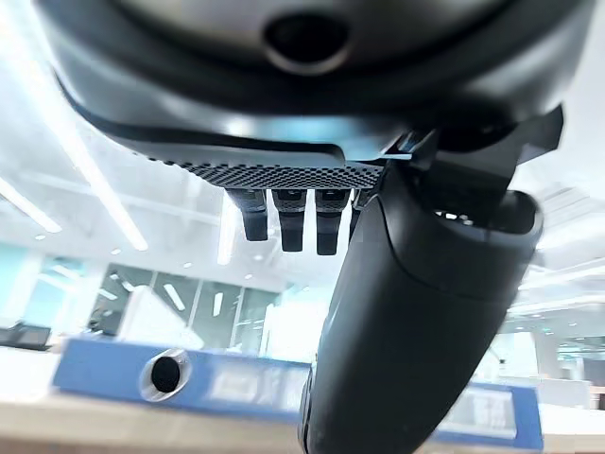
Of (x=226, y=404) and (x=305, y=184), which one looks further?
(x=226, y=404)

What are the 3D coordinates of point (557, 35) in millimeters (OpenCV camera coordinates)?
(37, -31, 44)

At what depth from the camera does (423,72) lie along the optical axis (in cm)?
4.7

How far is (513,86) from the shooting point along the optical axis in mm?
48

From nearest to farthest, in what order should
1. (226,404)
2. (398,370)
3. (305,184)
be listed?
(398,370)
(305,184)
(226,404)

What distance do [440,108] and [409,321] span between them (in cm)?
4.3

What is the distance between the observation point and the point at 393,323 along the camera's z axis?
0.06 metres

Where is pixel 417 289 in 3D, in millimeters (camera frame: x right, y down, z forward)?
(21, 11, 60)

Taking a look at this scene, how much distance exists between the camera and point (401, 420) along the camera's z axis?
0.07m

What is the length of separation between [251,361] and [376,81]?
18.0 centimetres

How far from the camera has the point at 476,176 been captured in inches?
2.14

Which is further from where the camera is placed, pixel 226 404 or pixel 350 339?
pixel 226 404

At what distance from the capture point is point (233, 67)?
0.05 metres

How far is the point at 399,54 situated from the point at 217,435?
0.20m

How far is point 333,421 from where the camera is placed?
0.08 m

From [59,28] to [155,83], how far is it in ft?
0.05

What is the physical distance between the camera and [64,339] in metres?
0.19

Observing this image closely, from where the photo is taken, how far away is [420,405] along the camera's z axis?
0.223ft

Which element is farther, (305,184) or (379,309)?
(305,184)

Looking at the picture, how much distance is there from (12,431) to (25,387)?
3.2cm

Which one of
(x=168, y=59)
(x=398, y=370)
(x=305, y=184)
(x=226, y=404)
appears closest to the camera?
(x=168, y=59)

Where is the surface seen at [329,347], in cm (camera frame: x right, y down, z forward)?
(0.4, 3.0, 7.9)
